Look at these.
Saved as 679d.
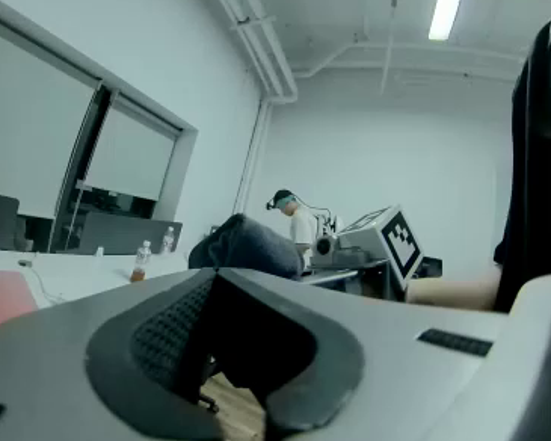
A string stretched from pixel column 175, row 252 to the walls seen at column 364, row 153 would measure 2.1m.
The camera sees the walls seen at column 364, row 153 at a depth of 2.4m.
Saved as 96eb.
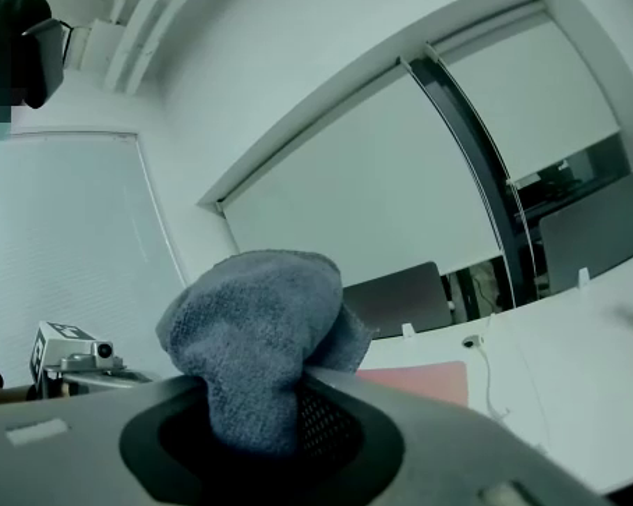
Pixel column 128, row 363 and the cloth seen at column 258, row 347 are 1.0m apart.
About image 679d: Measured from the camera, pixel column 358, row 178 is 2.5m away.
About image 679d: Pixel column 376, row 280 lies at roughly 0.2m from the camera.
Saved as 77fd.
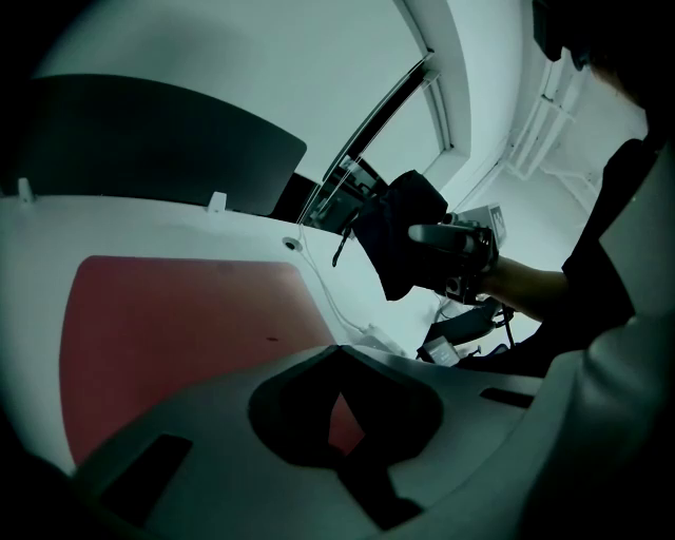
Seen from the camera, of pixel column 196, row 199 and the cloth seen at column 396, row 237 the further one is pixel column 196, row 199.
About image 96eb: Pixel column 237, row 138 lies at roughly 0.9m from the camera.
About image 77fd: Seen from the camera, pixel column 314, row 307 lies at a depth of 0.3m.
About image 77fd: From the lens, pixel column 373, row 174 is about 0.9m away.
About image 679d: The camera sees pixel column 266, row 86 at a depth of 2.3m.
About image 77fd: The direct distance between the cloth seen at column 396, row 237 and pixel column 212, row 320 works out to 0.3m.
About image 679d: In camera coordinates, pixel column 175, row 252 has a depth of 1.5m.
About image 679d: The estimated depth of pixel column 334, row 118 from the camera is 2.5m.
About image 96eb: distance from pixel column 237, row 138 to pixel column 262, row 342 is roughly 1.1m
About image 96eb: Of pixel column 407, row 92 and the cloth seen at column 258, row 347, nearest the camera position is the cloth seen at column 258, row 347.
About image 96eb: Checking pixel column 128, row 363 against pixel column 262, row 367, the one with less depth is pixel column 262, row 367.
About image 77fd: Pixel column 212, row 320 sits 0.2m from the camera.
